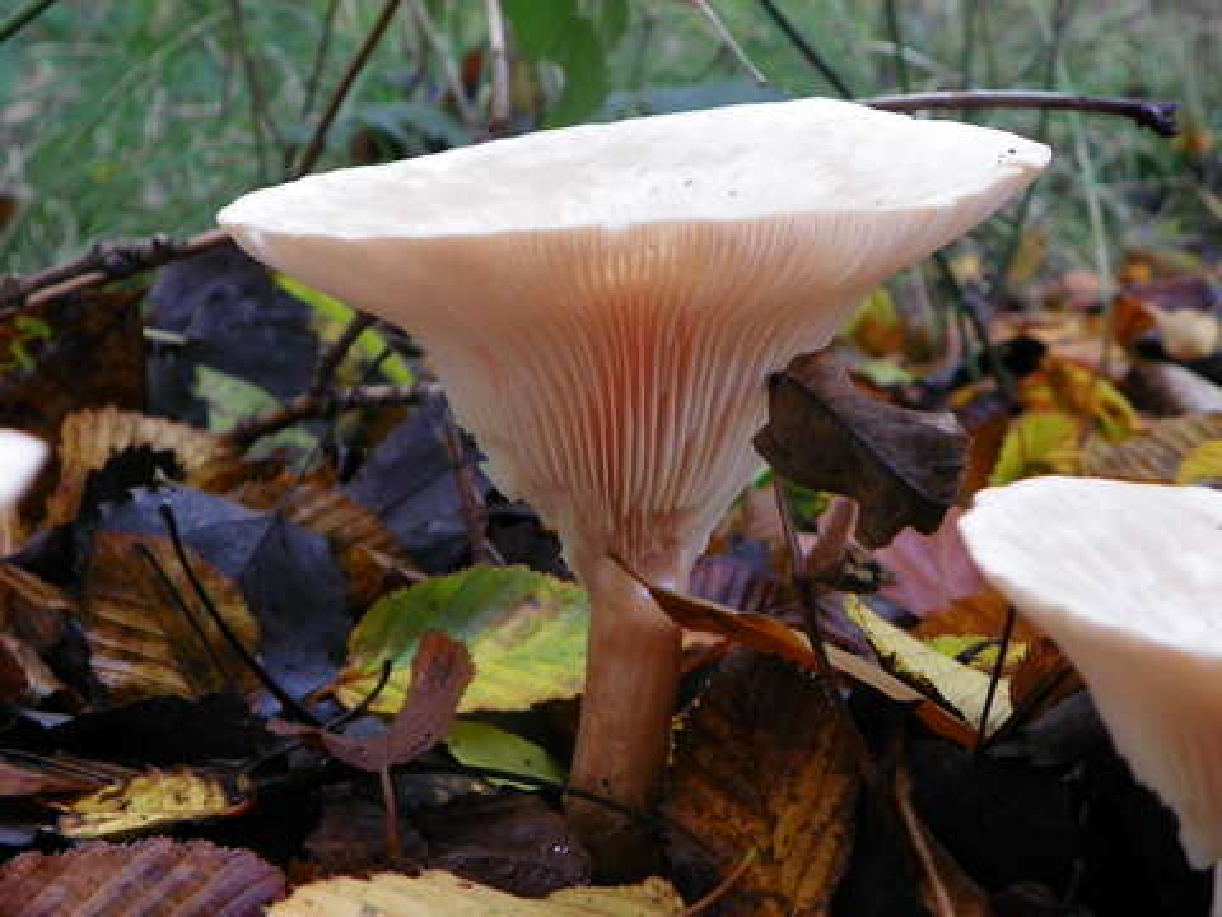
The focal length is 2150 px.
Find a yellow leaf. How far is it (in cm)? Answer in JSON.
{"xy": [490, 627], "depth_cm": 37.6}
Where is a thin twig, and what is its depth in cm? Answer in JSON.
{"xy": [821, 648], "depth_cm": 30.7}
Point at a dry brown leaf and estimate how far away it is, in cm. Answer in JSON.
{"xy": [775, 640], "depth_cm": 31.9}
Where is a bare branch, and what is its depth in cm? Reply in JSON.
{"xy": [1037, 100], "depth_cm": 38.8}
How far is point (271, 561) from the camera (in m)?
0.400
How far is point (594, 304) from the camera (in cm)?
30.1
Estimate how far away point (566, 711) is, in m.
0.373
